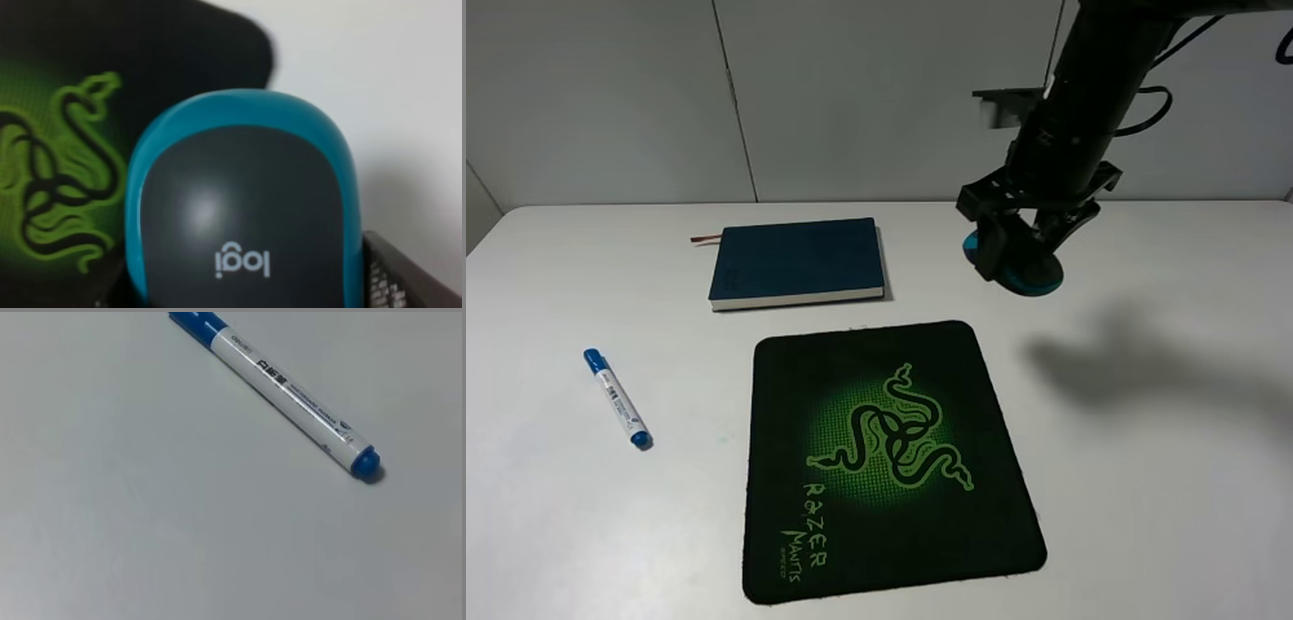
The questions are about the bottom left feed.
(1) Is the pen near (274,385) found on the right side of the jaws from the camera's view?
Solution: Yes.
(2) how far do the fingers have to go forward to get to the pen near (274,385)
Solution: 25.5 centimetres.
